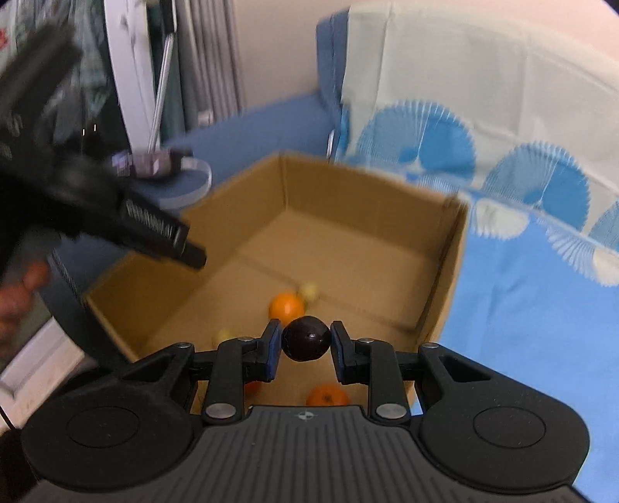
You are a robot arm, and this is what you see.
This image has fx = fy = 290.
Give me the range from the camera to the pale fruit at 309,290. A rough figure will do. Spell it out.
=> thirteen inches
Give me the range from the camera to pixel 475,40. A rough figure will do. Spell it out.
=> fifteen inches
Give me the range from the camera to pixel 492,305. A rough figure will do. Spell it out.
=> fourteen inches
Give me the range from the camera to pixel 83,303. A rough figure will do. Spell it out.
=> nine inches
